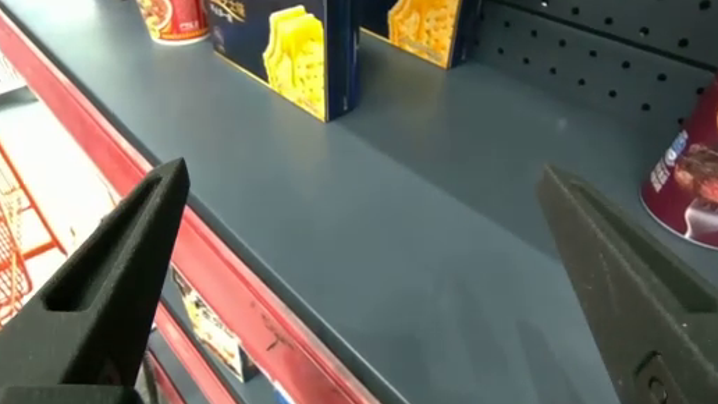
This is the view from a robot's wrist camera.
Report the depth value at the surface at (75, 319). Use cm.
It's about 7.2 centimeters away.
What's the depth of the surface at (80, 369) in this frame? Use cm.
6.7 centimeters from the camera.
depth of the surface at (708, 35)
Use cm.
Roughly 30.6 centimeters.
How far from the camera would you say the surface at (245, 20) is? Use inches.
Maybe 14.5 inches.
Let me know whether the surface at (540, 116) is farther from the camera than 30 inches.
Nope.
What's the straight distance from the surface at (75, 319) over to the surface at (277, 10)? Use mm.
About 309 millimeters, straight-line.
